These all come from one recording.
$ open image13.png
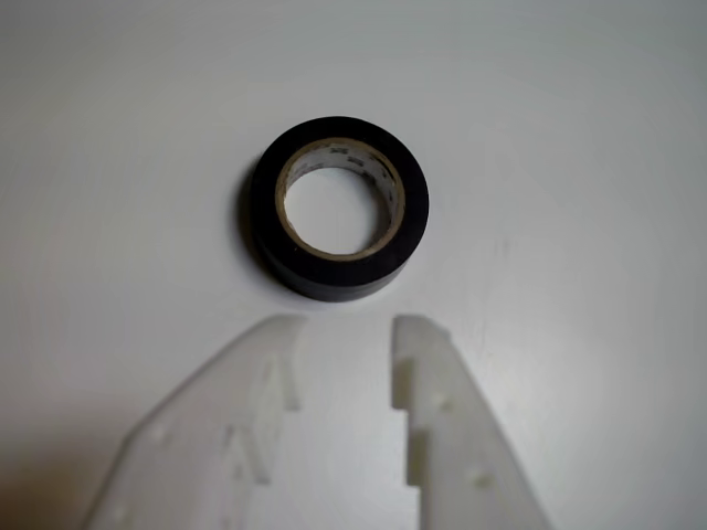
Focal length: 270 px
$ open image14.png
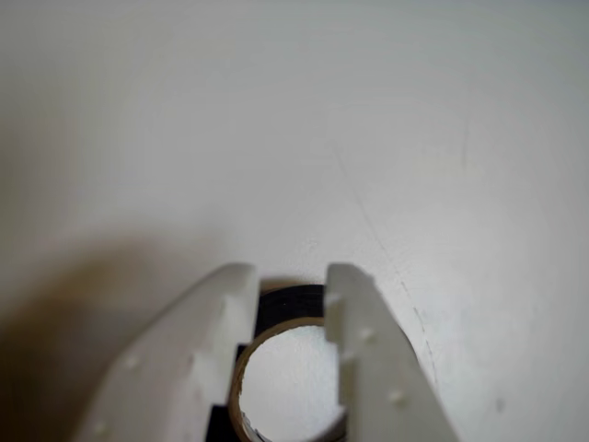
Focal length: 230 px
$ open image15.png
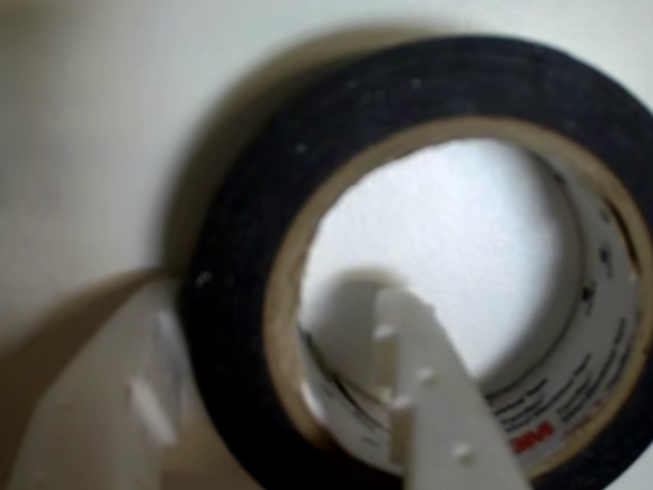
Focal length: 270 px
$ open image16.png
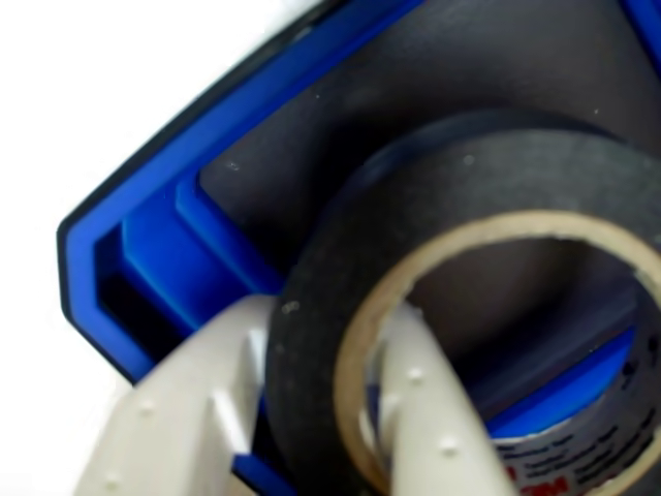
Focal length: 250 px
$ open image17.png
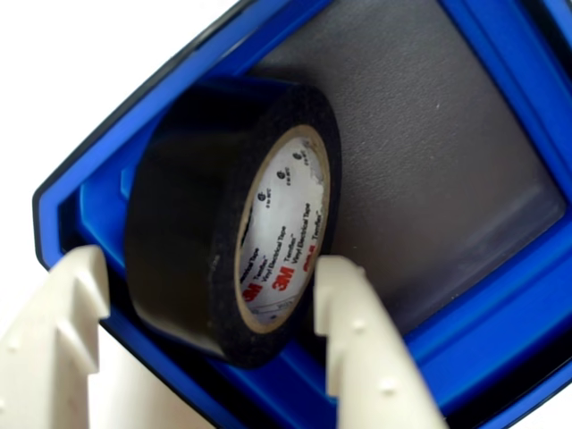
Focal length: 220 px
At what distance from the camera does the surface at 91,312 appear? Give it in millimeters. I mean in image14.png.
136
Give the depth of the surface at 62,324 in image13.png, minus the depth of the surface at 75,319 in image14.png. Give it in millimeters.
-27
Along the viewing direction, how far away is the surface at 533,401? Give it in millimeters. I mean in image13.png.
118
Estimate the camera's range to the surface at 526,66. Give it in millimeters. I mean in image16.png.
128
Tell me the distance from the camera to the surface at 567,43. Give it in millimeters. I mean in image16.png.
125
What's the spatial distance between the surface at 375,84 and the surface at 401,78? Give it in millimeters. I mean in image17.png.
16
